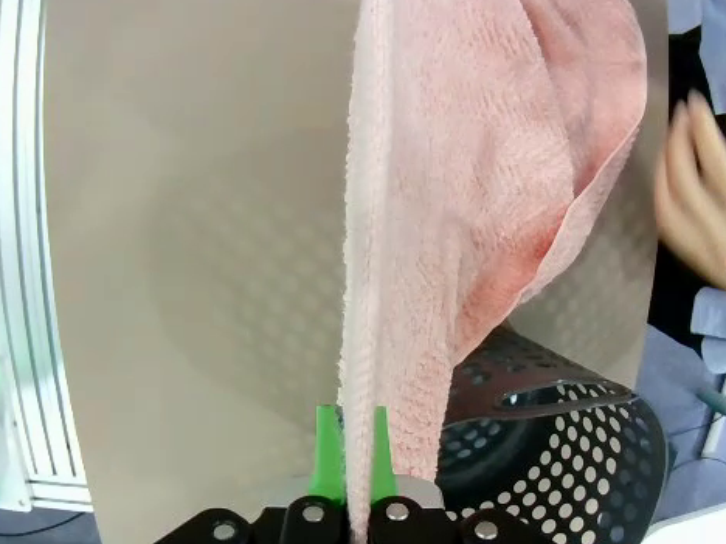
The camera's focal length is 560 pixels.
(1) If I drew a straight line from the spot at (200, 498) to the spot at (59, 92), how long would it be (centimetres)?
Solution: 41.6
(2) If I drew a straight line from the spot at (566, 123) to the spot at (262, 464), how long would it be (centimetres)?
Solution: 42.6
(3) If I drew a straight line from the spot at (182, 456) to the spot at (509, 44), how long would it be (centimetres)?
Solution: 47.5
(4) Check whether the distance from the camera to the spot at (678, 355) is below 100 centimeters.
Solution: no
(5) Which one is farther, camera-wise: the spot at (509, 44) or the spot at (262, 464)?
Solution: spot at (262, 464)
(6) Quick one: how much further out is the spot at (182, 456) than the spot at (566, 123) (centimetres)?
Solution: 6.8
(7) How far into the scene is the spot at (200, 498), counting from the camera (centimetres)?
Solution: 52.7
